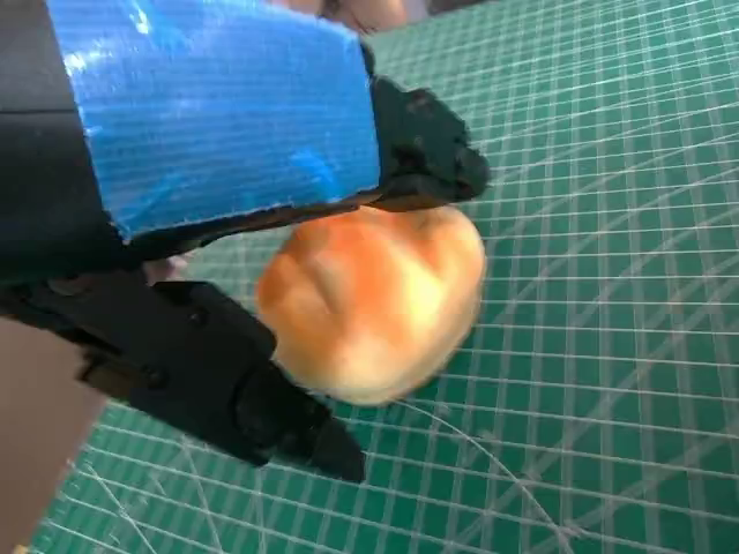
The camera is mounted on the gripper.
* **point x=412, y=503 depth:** 14 centimeters
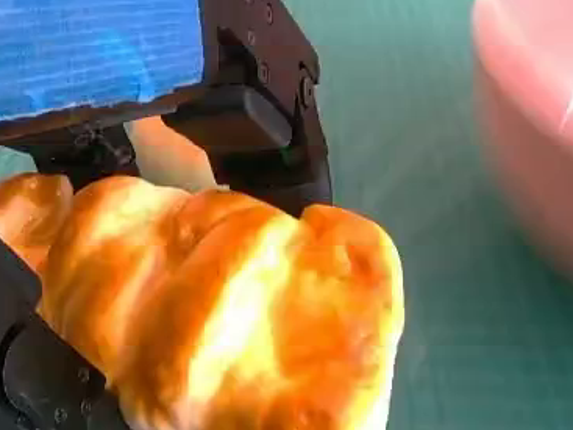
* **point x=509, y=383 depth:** 25 centimeters
